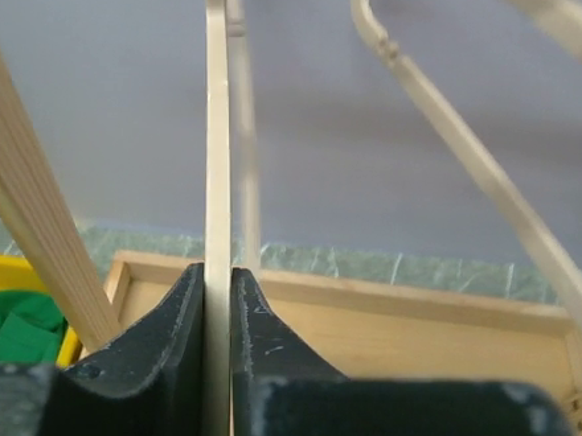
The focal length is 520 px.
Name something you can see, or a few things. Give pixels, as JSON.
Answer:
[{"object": "thin beige hanger", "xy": [216, 94]}]

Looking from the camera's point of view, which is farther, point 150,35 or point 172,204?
point 172,204

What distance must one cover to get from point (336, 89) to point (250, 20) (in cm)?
10.8

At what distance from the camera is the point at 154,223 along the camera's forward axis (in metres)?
0.69

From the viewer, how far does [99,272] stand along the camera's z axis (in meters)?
0.65

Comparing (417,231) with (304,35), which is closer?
(304,35)

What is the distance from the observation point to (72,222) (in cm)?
37.7

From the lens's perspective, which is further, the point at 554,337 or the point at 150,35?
the point at 554,337

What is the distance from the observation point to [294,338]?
0.09 metres

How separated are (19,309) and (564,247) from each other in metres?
0.68

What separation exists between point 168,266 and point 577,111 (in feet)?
1.50

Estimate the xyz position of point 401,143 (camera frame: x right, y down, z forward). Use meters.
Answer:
(0.114, -0.078, 0.555)

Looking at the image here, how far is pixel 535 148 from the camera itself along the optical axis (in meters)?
0.56

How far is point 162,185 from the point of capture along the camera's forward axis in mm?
627

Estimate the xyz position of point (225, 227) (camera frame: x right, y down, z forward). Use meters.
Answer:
(-0.017, 0.003, 0.135)

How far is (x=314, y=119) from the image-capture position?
1.747 ft

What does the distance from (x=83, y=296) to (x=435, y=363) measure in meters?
0.41

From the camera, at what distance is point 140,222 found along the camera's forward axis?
0.69 metres
